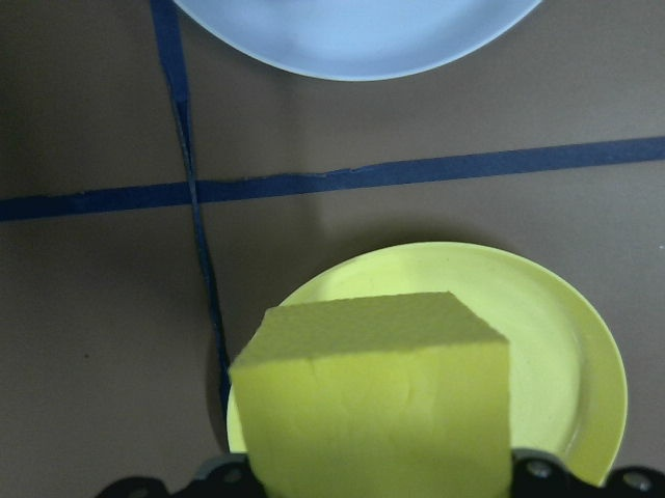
Is the yellow plate at column 546, row 358 in front of the yellow block at column 379, row 398, as seen from the camera? no
Can you tell how much farther the camera is from the spot at pixel column 250, row 98 than from the spot at pixel column 435, row 394? Answer in a sentence. With the spot at pixel column 435, row 394 set to zero depth, the spot at pixel column 250, row 98 sits at 10.5 centimeters.
Give me the direct distance from the spot at pixel column 488, row 307 to the yellow plate at column 546, row 358. Answer in a sentence. Between the spot at pixel column 488, row 307 and the yellow plate at column 546, row 358, the distance is 4.3 centimeters.
Quick check: how far is the yellow block at column 379, row 398 from the spot at pixel column 250, row 98? Answer in a sentence. The direct distance between the yellow block at column 379, row 398 and the spot at pixel column 250, row 98 works out to 15.2 centimeters.
The spot at pixel column 488, row 307 nearer to the lens than the spot at pixel column 584, row 59? no
In the actual world, the spot at pixel column 604, row 316 is how far from the spot at pixel column 435, row 394? Answer in a sentence. The 3D distance between the spot at pixel column 604, row 316 and the spot at pixel column 435, row 394 comes to 18.2 centimeters.
